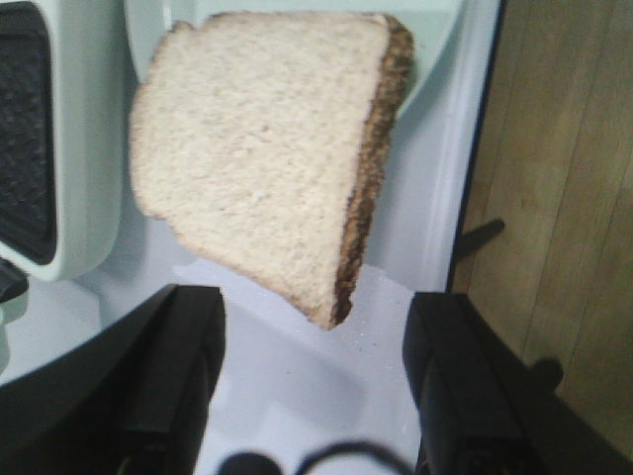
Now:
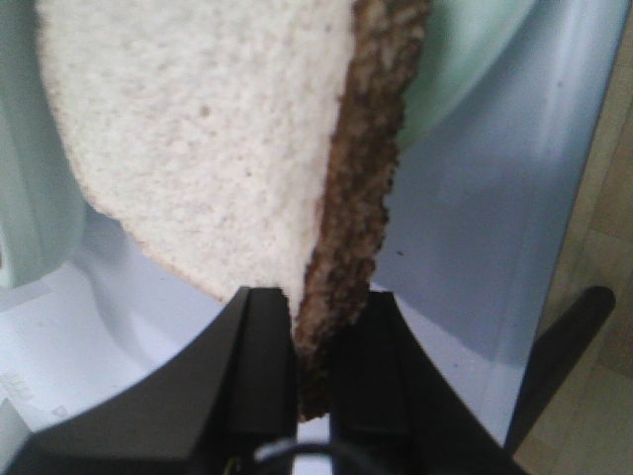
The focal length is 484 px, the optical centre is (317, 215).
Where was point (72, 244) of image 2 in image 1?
[106, 251]
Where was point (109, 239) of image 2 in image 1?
[128, 256]
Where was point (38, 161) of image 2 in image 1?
[96, 179]
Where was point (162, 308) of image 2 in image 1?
hidden
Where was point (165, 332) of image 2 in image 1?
hidden
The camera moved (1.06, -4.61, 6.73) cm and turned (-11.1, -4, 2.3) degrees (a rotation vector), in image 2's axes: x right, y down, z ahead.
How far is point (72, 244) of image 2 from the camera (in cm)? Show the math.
Match in image 1: (106, 251)
Lens distortion: small
Corrected for the turn = (106, 251) rotated by (11.1, 4, -2.3) degrees = (144, 165)
Disparity in y = 165 - 244 = -79 px
Pixels from centre = 165 - 215 = -50 px
Depth = (focal length * move down - pixels from centre * move ahead) / disparity = (484 * (-4.61) - (-50) * 6.73) / (-79) = (-2231.24 - (-336.5)) / (-79) = -1894.74 / (-79) = 24.0 cm
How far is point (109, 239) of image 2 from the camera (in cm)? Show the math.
Match in image 1: (128, 256)
Lens distortion: small
Corrected for the turn = (128, 256) rotated by (11.1, 4, -2.3) degrees = (166, 169)
Disparity in y = 169 - 239 = -70 px
Pixels from centre = 169 - 215 = -46 px
Depth = (focal length * move down - pixels from centre * move ahead) / disparity = (484 * (-4.61) - (-46) * 6.73) / (-70) = (-2231.24 - (-309.58)) / (-70) = -1921.66 / (-70) = 27.5 cm
